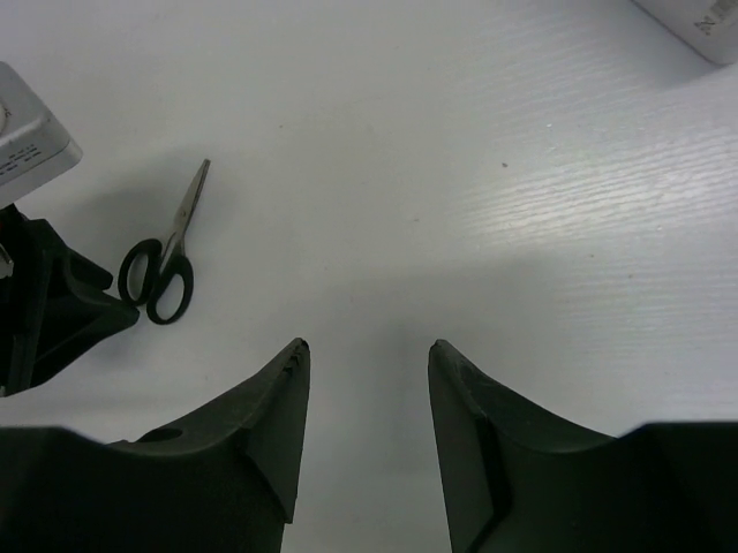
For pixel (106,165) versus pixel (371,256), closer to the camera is pixel (371,256).
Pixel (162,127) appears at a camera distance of thirty centimetres.
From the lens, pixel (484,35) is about twenty-four centimetres away.
